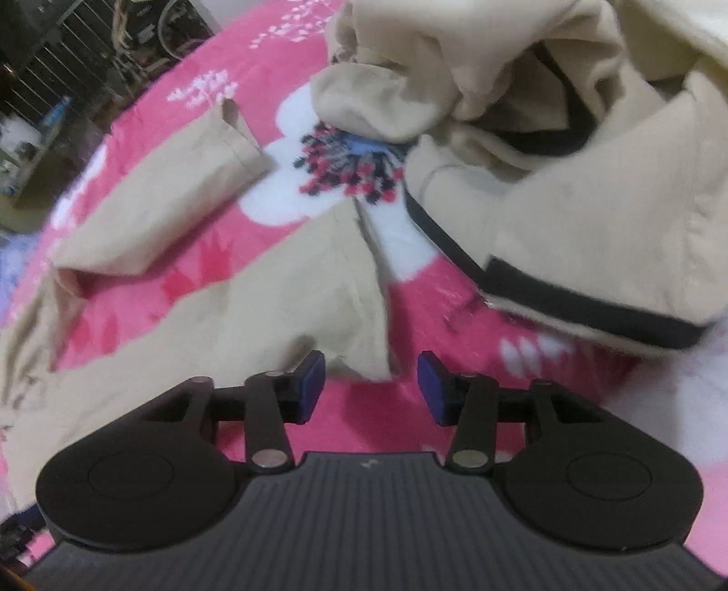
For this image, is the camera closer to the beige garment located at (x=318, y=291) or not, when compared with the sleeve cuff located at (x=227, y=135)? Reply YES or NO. YES
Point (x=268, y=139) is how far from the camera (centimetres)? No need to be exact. Approximately 28 centimetres.
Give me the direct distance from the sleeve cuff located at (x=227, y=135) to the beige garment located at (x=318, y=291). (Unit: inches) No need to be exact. ~7 inches
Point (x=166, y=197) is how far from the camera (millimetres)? Roughly 243 millimetres.
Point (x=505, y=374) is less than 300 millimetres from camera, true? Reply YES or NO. YES
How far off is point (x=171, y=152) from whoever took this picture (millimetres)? It's 262 millimetres away.
